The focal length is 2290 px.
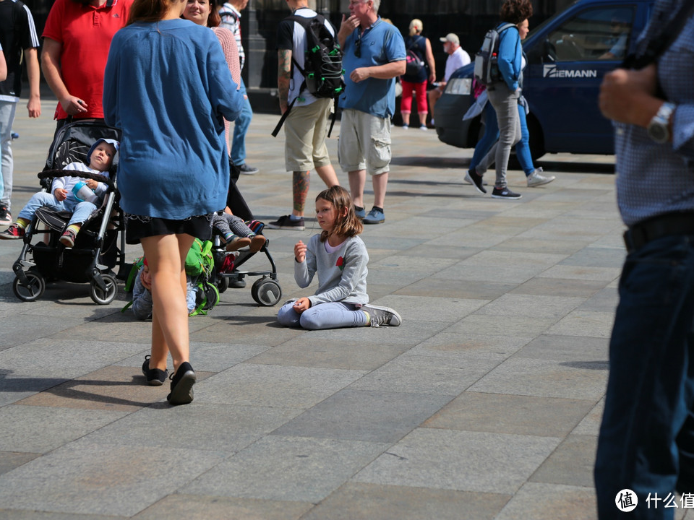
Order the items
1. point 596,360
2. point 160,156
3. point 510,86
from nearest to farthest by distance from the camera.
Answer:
point 160,156
point 596,360
point 510,86

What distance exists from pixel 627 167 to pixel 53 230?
28.7ft

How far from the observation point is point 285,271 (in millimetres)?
15727

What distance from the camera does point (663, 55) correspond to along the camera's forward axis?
17.2ft

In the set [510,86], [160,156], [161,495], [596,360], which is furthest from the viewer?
[510,86]

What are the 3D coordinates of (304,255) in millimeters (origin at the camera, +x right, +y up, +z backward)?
(-230, 26, -12445)

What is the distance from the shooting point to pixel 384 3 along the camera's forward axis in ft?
161

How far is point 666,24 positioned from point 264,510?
2.42 meters

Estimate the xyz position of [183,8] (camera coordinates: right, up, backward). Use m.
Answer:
(-0.69, 1.06, -9.63)

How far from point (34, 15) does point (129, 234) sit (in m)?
55.8

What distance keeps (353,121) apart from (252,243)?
6846 millimetres

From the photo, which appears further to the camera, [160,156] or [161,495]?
[160,156]

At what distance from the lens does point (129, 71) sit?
9.34m

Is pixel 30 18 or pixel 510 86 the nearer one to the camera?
pixel 30 18

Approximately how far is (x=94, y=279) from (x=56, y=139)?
146 cm

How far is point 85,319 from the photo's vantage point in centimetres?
1280

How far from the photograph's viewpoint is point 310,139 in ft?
63.7

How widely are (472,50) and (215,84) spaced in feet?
125

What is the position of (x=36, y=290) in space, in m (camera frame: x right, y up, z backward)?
(-1.86, -0.18, -13.75)

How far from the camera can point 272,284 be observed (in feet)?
44.5

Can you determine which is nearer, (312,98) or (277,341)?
(277,341)

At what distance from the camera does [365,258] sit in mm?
12531

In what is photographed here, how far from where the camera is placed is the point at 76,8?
48.2 feet
